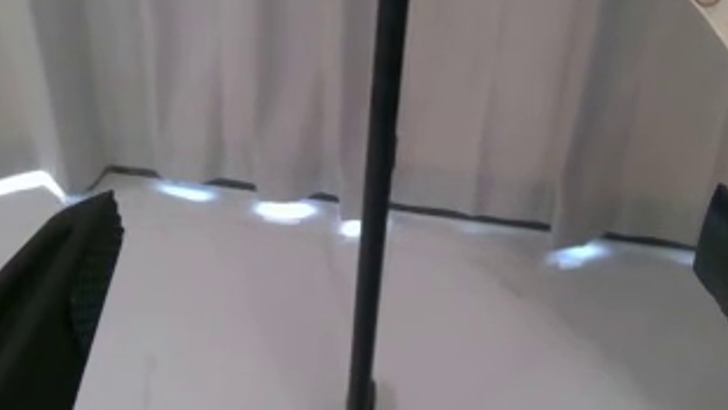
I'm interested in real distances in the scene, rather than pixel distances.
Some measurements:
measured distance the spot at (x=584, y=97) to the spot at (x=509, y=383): 0.51 m.
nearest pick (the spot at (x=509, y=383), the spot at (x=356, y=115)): The spot at (x=509, y=383).
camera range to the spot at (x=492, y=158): 1.45 m.
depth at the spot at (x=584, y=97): 1.33 m.
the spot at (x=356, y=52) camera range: 1.32 m.
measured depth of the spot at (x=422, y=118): 1.44 m.
